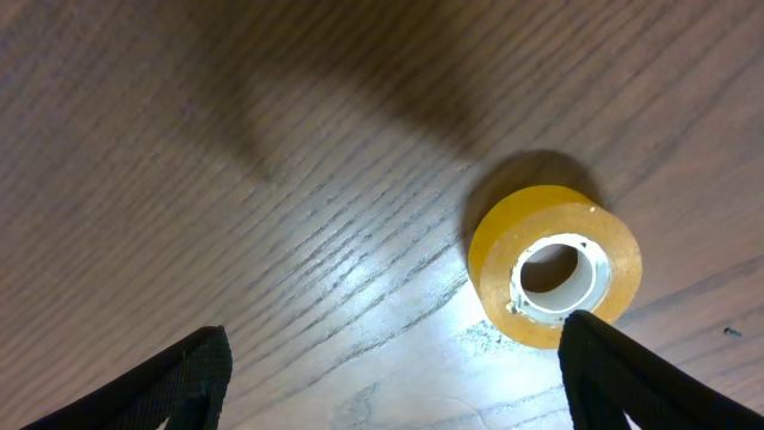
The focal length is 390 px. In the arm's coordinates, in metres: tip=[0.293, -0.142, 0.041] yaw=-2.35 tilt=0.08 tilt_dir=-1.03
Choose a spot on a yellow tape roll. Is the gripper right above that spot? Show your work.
Yellow tape roll: pixel (544, 216)
Going straight down, the gripper lands at: (376, 257)
Gap right in the image ~ 0.052 m
Gap up in the image ~ 0.024 m
Image right, in the arm's axes = (cos(yaw), sin(yaw)) = (cos(-2.35), sin(-2.35)) = (-0.703, -0.711)
Image up, in the arm's axes = (-sin(yaw), cos(yaw)) = (0.711, -0.703)
Move = gap right * image right + gap up * image up = 0.052 * (-0.703, -0.711) + 0.024 * (0.711, -0.703) = (-0.019, -0.054) m
New position = tip + move = (0.293, -0.142) + (-0.019, -0.054) = (0.274, -0.196) m
Length of the move = sqrt((-0.019)**2 + (-0.054)**2) = 0.057 m
Lined up (within 0.02 m)? 0.057 >= 0.02, so no
